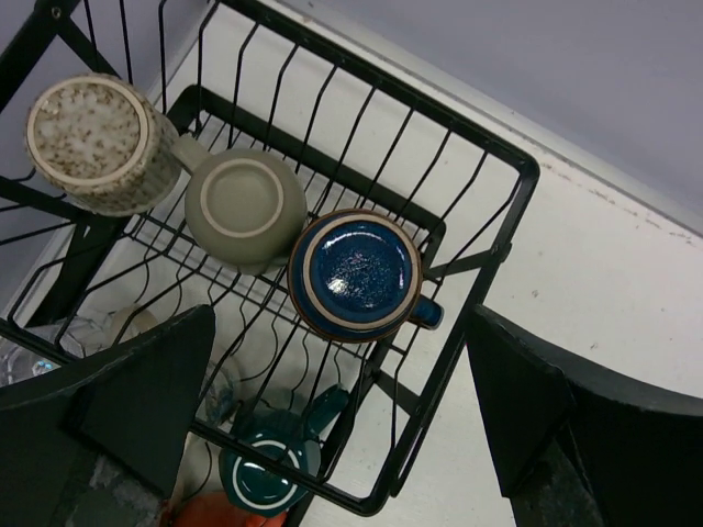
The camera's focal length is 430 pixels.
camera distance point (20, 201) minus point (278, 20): 4 cm
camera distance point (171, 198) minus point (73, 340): 11 cm
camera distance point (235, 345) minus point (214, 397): 9 cm
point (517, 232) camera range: 49 cm
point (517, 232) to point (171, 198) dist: 38 cm
